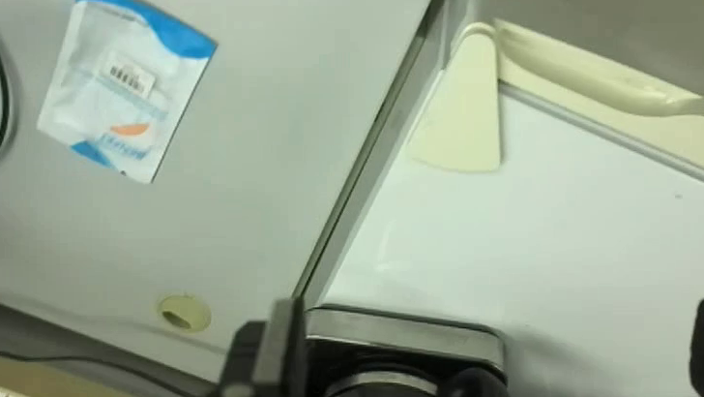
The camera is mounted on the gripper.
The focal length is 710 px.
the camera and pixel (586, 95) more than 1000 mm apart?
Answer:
No
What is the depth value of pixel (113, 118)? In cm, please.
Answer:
Approximately 82.5 cm
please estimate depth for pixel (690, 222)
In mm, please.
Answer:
Approximately 566 mm
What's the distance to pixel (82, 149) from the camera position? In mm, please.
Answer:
Approximately 855 mm
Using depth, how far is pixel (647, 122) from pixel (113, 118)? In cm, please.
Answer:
Approximately 57.3 cm
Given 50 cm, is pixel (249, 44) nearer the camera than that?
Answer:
No
